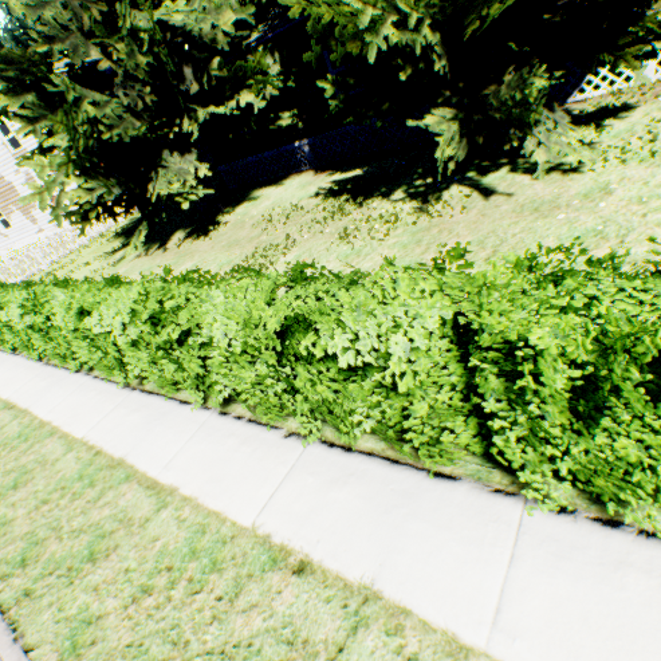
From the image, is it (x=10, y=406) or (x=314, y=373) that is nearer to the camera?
(x=314, y=373)

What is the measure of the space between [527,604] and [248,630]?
209 centimetres

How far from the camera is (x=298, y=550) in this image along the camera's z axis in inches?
151

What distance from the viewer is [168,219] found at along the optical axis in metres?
19.3

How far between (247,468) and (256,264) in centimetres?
634

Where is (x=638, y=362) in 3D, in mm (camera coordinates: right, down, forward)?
(1597, 168, 2381)

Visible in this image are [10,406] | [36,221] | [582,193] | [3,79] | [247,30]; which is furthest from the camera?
[36,221]

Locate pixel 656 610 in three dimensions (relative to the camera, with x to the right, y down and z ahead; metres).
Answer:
(1.96, 1.70, 2.78)

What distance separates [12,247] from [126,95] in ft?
66.9

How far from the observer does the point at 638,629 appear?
2.73 metres

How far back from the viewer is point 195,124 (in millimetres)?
11861

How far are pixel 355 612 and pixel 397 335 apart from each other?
6.93 ft

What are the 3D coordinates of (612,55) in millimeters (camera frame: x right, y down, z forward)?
(4441, -4375, 7228)

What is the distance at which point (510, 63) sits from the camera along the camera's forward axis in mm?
8749

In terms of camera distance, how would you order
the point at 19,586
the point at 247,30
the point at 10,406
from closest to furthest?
the point at 19,586 < the point at 10,406 < the point at 247,30

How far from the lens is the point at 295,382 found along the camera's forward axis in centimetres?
455

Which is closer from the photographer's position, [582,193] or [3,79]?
[582,193]

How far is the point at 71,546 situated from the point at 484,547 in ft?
14.7

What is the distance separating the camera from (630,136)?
8562 millimetres

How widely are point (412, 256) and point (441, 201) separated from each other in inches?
89.3

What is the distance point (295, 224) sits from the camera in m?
11.7

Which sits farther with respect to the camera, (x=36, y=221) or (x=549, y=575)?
(x=36, y=221)

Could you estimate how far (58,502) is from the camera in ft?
18.0
